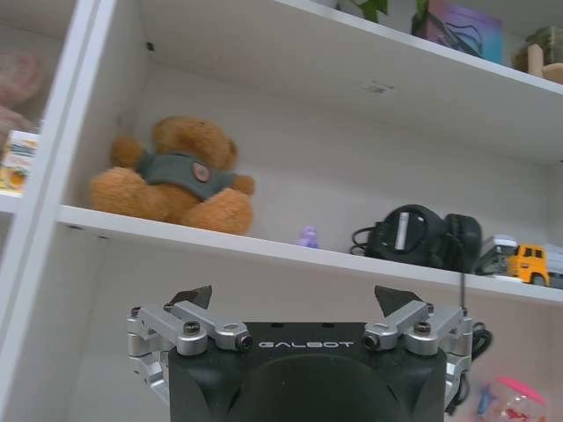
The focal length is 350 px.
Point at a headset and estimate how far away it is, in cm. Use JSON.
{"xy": [413, 236], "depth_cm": 50.3}
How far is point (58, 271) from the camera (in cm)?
39.6
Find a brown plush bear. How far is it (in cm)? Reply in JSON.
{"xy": [185, 186], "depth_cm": 50.3}
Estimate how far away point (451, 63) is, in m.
0.541
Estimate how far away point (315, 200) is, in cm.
69.3
